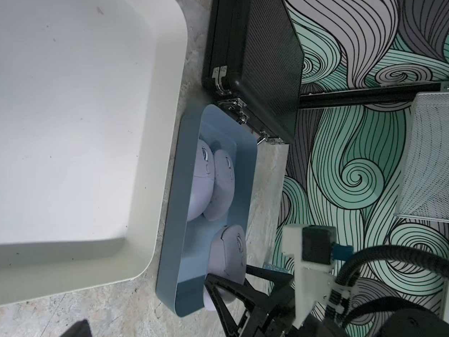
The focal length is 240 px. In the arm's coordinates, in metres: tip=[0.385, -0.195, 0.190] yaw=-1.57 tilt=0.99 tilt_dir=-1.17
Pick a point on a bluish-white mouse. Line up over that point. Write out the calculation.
Bluish-white mouse: at (223, 189)
Spot straight below the gripper: (29, 239)
Gap right in the image ≈ 0.251 m
Gap up in the image ≈ 0.015 m
Image right, in the arm's axes = (cos(yaw), sin(yaw)) = (cos(-1.57), sin(-1.57)) = (0.001, -1.000)
Image up, in the arm's axes = (-sin(yaw), cos(yaw)) = (1.000, 0.001)
Move = gap right × image right + gap up × image up = 0.251 × (0.001, -1.000) + 0.015 × (1.000, 0.001) = (0.015, -0.251) m
Target = tip + move = (0.385, -0.195) + (0.015, -0.251) = (0.400, -0.446) m
Distance to move = √(0.015² + (-0.251)²) = 0.251 m
Lined up already (within 0.02 m)? 0.251 ≥ 0.02, so no
